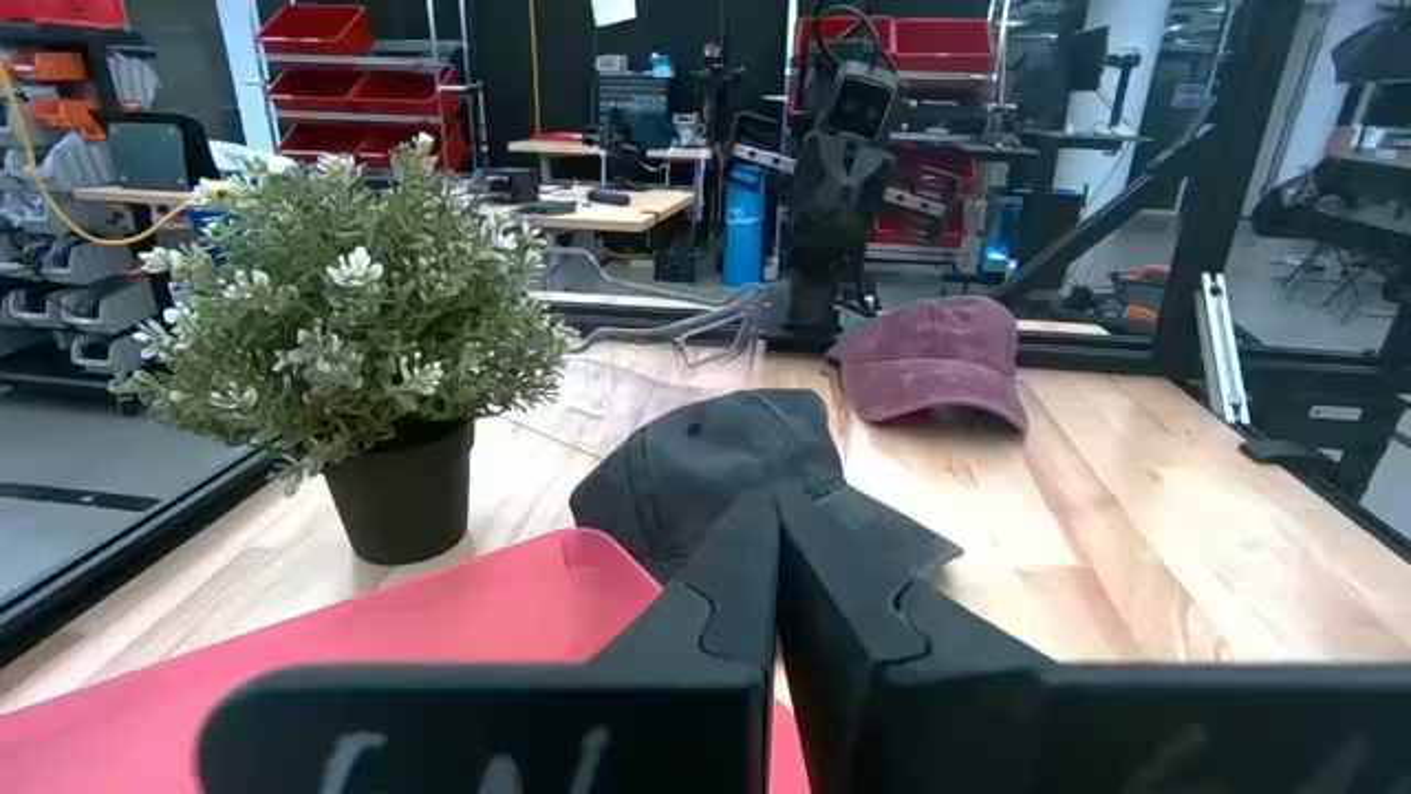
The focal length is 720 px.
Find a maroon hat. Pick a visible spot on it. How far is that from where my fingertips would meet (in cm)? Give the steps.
Where the fingertips would meet: at (777, 528), depth ~ 11.0 cm
Maroon hat: at (929, 356), depth ~ 62.4 cm
Ahead = object depth - fingertip depth = 62.4 - 11.0 = 51.4 cm
Right of the fingertips ~ 18.0 cm
Down from the fingertips ~ -6.1 cm
Distance = sqrt(ahead**2 + right**2 + down**2) = sqrt(51.4**2 + 18.0**2 + (-6.1)**2) = 54.8 cm
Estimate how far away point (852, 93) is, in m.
0.57
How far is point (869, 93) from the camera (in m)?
0.57
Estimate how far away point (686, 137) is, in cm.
522.6
